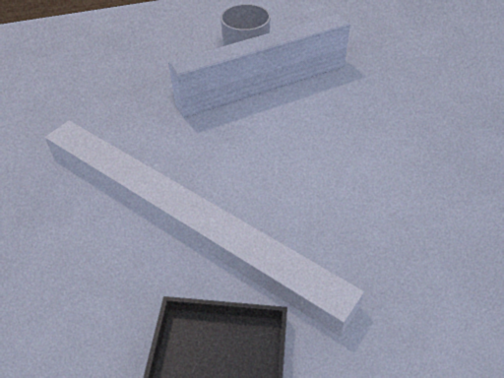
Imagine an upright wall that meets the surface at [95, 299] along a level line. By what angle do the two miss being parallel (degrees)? 90 deg
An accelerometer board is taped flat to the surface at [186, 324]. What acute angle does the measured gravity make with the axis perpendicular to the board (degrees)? 0 deg
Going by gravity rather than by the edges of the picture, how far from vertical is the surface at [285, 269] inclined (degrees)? 90 deg
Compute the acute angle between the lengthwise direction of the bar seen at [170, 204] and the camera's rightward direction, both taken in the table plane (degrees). 36 deg
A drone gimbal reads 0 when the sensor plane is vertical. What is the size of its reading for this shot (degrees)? 49 deg
